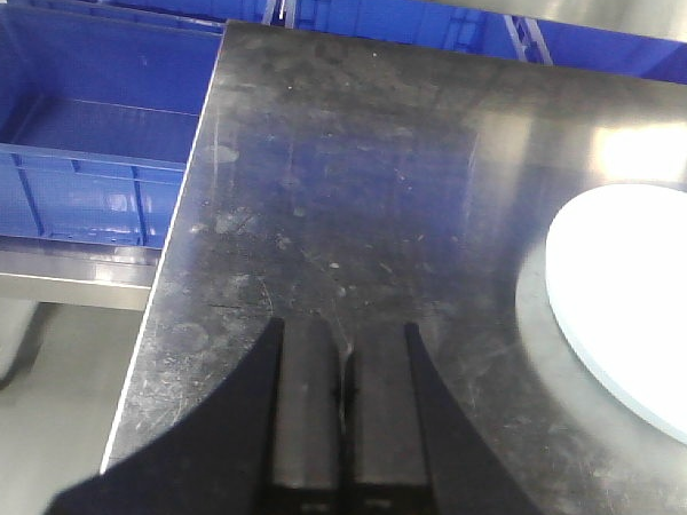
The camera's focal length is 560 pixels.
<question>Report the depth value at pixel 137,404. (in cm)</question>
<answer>about 25.1 centimeters</answer>
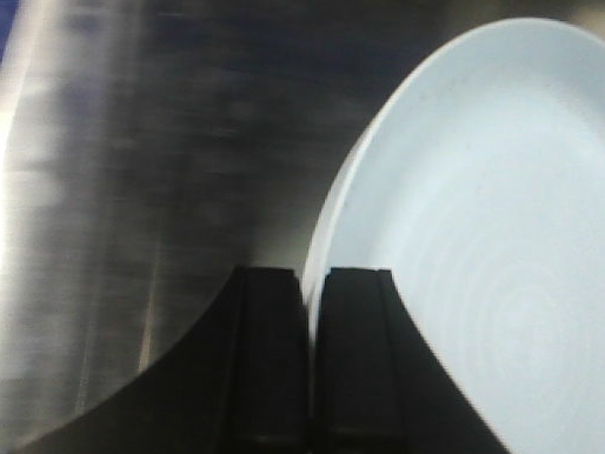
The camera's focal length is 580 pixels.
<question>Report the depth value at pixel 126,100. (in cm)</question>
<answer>about 23.9 centimeters</answer>
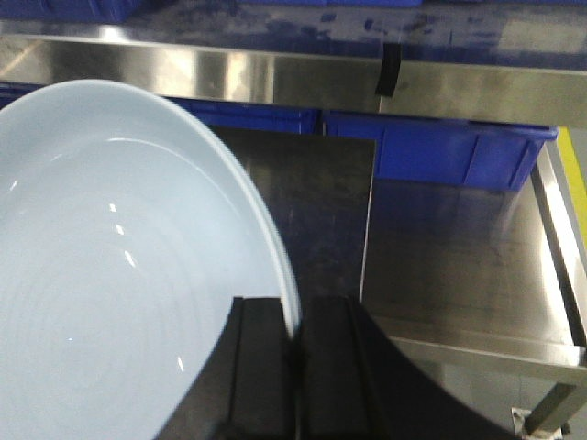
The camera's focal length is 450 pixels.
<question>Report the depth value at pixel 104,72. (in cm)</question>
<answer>about 50.4 centimeters</answer>
